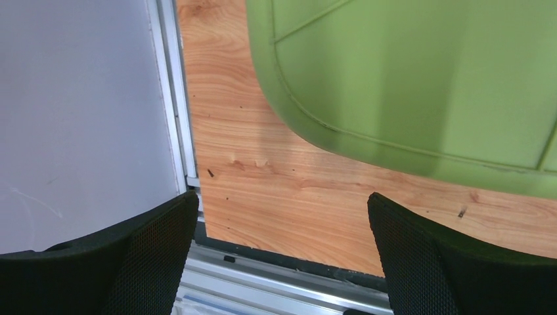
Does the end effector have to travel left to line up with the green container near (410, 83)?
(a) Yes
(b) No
(b)
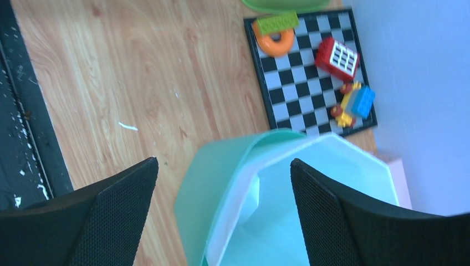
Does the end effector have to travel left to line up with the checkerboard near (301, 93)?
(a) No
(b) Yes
(a)
